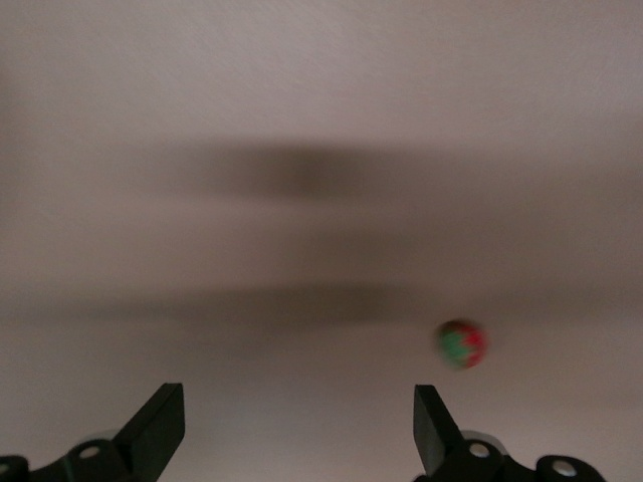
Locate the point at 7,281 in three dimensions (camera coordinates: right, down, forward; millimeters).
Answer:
(-200, 23, 243)

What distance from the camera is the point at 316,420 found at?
0.30m

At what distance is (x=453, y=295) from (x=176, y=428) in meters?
0.20

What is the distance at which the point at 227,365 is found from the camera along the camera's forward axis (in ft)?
0.91

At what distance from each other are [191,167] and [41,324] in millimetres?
149

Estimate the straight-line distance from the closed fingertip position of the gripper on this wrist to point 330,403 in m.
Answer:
0.14

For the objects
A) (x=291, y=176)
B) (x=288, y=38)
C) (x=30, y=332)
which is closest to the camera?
(x=288, y=38)

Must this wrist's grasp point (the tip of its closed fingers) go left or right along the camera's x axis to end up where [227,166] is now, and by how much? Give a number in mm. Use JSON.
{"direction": "left", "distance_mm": 47}

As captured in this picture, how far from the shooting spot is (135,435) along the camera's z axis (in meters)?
0.11

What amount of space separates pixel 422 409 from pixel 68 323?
0.24 meters

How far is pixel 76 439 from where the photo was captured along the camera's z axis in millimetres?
287

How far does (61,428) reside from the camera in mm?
283

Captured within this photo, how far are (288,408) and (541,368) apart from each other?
0.647 feet

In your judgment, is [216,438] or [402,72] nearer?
[402,72]

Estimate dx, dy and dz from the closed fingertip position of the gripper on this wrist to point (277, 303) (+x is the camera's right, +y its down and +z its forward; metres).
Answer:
(-0.021, -0.023, 0.099)

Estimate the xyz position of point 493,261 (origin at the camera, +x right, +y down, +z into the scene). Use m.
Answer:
(0.116, 0.011, 0.266)

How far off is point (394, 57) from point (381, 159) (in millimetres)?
57

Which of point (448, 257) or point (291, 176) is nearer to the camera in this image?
point (291, 176)

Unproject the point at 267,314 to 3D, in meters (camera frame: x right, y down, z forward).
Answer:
(-0.039, 0.047, 0.265)

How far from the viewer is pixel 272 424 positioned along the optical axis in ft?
0.97

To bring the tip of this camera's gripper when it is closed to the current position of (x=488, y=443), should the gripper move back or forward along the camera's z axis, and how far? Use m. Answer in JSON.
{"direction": "back", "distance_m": 0.059}

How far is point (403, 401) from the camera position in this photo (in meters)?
0.30

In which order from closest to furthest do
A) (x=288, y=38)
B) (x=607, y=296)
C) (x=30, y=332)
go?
(x=288, y=38), (x=30, y=332), (x=607, y=296)

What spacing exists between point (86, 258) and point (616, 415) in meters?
0.42

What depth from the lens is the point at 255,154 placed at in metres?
0.23

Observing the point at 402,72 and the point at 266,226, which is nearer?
the point at 402,72

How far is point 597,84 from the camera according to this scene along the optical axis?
232mm
